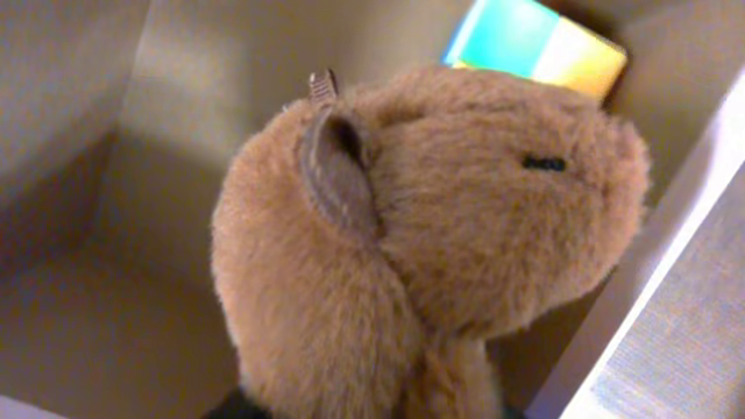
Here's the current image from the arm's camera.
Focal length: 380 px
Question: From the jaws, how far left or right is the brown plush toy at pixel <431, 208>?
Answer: 1.1 cm to the right

